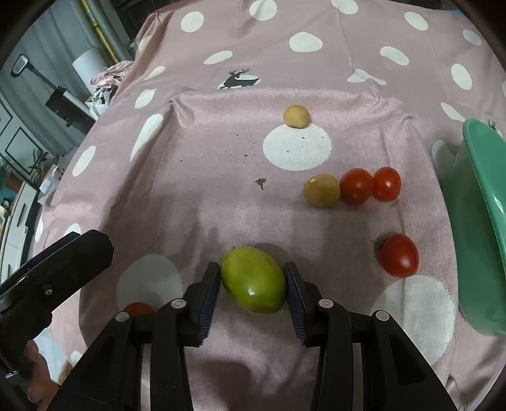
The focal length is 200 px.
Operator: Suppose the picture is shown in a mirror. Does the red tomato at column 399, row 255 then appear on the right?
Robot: no
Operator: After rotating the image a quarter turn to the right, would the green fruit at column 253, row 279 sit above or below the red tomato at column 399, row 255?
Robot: above
